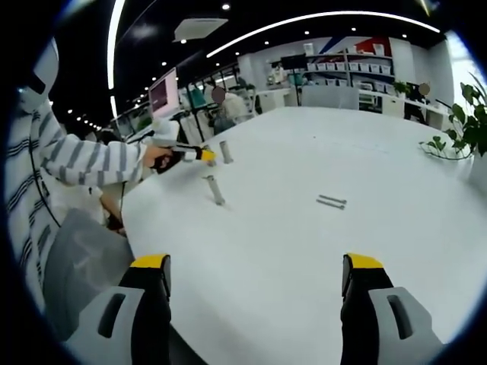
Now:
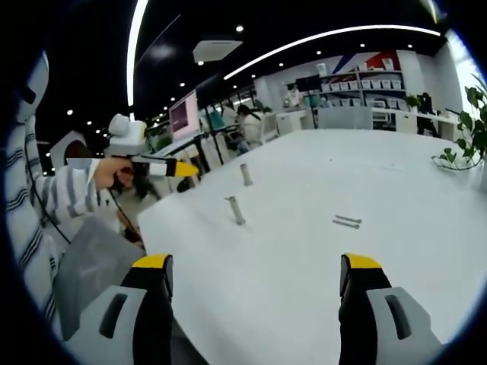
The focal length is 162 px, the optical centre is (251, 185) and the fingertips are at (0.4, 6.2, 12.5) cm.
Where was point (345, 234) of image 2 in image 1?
[329, 215]
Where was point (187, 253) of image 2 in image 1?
[168, 236]
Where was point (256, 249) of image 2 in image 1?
[236, 230]
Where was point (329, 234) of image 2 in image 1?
[313, 215]
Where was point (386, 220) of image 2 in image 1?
[373, 202]
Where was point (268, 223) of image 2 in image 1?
[249, 203]
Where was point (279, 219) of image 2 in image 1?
[260, 198]
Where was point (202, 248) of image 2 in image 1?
[181, 231]
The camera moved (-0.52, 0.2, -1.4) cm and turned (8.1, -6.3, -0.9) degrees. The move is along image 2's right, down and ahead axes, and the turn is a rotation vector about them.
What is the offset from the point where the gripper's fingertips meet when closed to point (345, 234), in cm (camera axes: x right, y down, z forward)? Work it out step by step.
Match in image 1: (329, 215)
Lens distortion: too large to triangulate
Depth ≈ 22.5 cm
Right of the camera ≈ 15.4 cm
Down from the camera ≈ 8.0 cm
Offset = (right, down, depth) - fingertips = (15.4, 8.0, 22.5) - (0.4, 6.2, 12.5) = (15.0, 1.8, 10.0) cm
Between the fingers? no
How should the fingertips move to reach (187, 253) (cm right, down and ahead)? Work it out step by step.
Match in image 1: (168, 236)
Lens distortion: too large to triangulate
Depth ≈ 28.2 cm
Right of the camera ≈ -12.6 cm
Down from the camera ≈ 13.4 cm
Offset = (right, down, depth) - fingertips = (-12.6, 13.4, 28.2) - (0.4, 6.2, 12.5) = (-13.0, 7.2, 15.7) cm
Between the fingers? no
